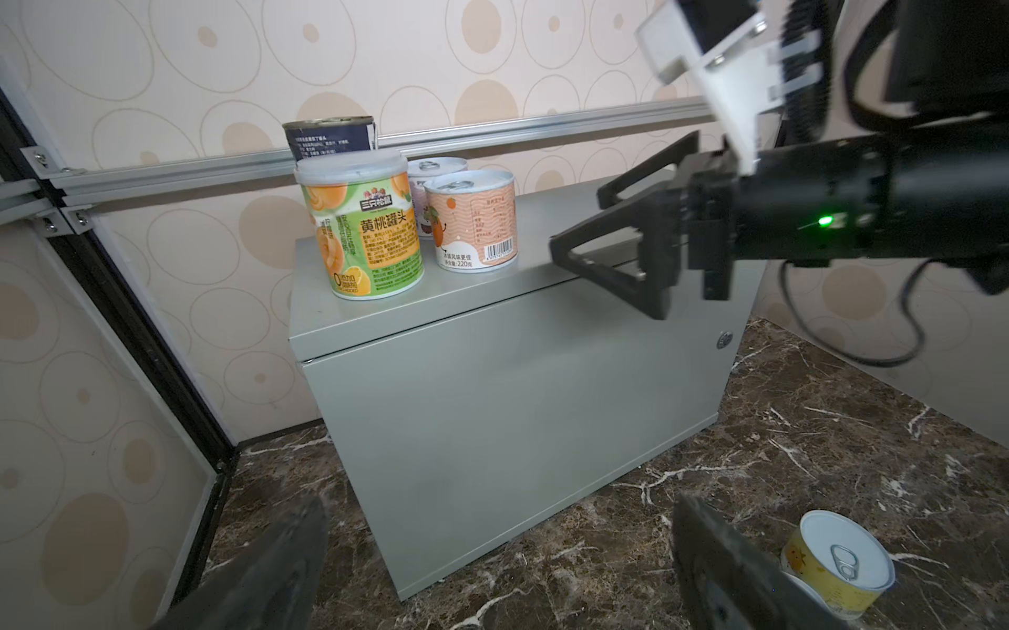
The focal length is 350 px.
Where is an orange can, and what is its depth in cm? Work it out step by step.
Position in the image: (472, 226)
Edge pixels: (430, 223), (516, 219)
Size in the image = √((516 − 430)² + (223 − 219)²) = 86 px
Real size ≈ 7.0 cm
Depth = focal length × real size / size in the image = 350 × 7.0 / 86 = 28.5 cm
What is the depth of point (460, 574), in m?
0.431
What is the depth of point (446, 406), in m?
0.314
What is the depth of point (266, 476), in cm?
56.2
